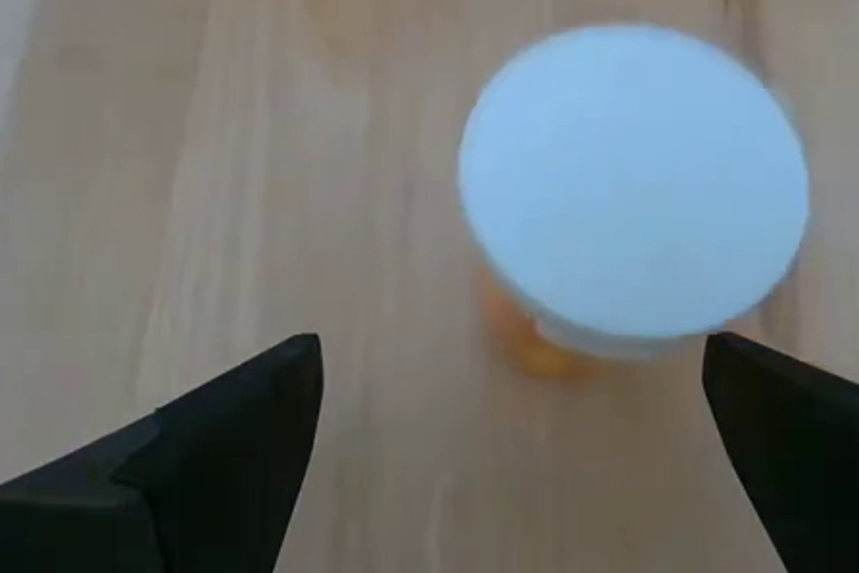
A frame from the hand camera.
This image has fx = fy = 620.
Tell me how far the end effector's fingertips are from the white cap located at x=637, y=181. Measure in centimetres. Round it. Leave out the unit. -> 4
